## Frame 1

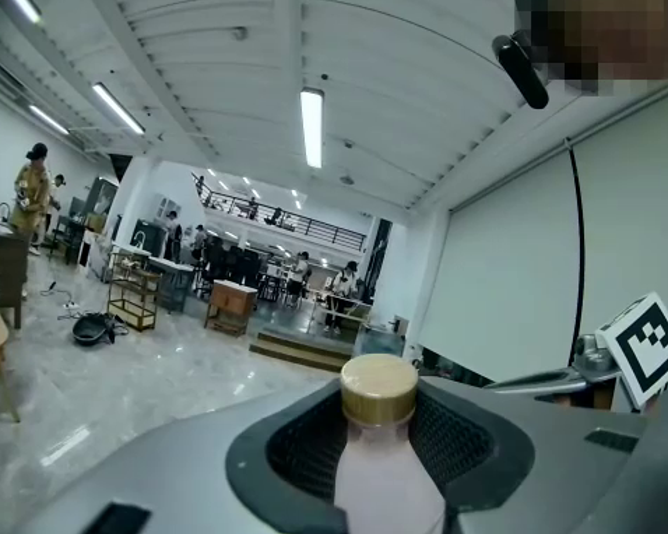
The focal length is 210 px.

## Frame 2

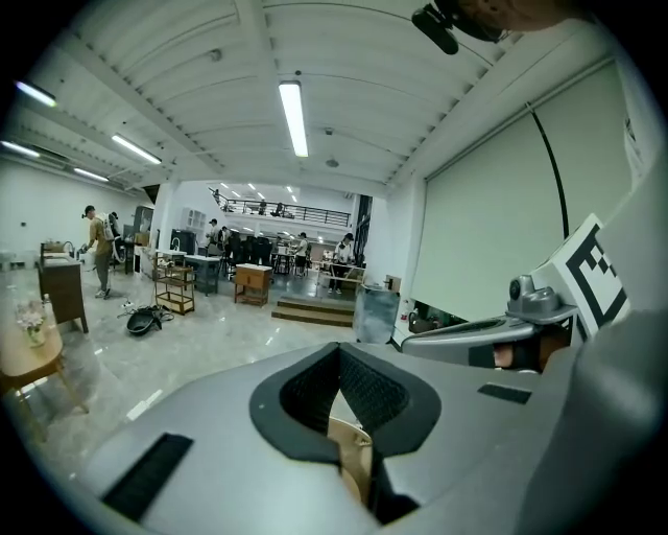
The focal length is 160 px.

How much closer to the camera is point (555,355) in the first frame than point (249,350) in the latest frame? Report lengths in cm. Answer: 71 centimeters.
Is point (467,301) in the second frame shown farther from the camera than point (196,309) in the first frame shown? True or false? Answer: False.
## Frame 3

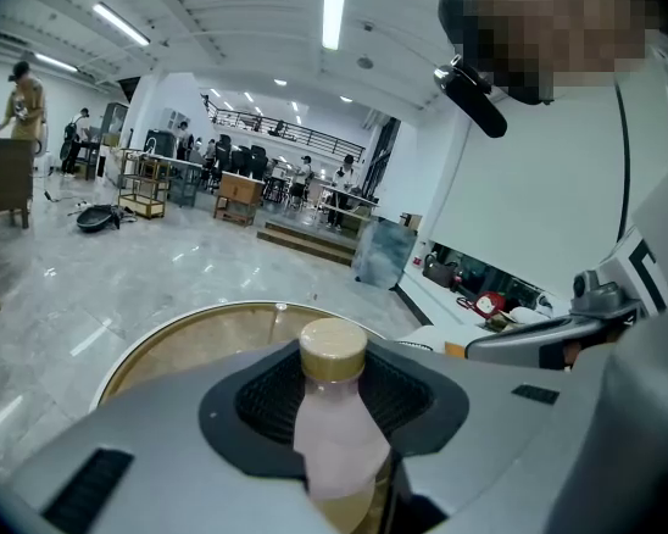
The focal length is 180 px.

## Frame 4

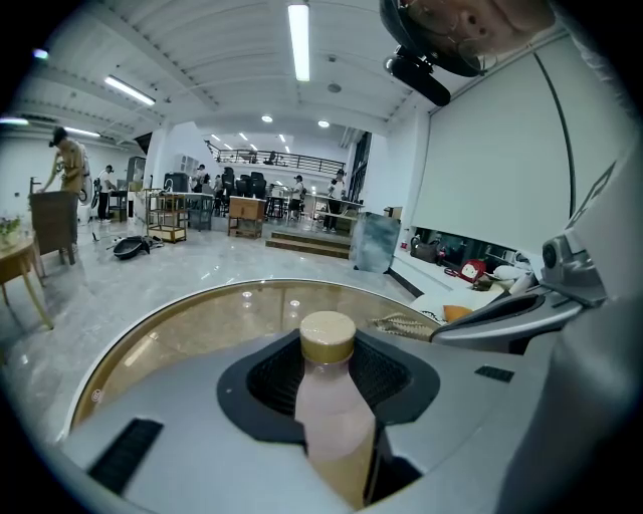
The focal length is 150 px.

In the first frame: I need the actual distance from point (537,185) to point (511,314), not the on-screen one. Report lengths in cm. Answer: 105 centimeters.
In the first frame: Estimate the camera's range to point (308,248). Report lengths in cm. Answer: 494 centimeters.
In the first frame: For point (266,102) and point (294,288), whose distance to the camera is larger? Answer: Point (294,288).
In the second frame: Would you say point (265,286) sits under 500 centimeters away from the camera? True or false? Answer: True.
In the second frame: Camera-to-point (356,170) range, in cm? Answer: 270 centimeters.
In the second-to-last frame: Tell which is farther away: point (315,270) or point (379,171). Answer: Point (379,171).
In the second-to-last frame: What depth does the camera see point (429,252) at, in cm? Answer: 202 centimeters.
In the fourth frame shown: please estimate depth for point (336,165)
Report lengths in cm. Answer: 448 centimeters.
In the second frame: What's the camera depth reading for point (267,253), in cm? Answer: 351 centimeters.
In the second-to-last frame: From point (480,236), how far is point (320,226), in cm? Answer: 263 centimeters.
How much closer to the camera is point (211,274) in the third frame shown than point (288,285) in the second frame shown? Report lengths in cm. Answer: 258 centimeters.
